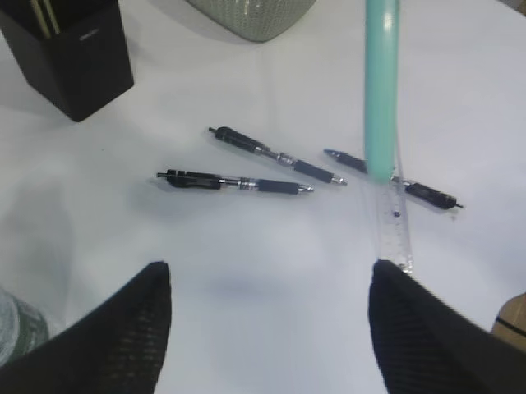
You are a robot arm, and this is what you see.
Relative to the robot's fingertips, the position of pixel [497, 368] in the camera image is lower.
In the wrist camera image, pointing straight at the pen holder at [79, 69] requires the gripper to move up.
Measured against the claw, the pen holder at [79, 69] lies left.
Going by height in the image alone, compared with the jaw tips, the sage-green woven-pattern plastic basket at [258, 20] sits higher.
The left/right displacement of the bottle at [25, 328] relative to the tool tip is 14 cm to the left.
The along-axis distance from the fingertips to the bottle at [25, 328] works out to 8 cm.
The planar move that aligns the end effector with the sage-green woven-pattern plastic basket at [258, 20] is 1 cm to the left and 8 cm up.
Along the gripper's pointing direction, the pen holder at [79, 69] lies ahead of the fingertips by 26 cm.
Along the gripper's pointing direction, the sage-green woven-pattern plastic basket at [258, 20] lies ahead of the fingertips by 38 cm.
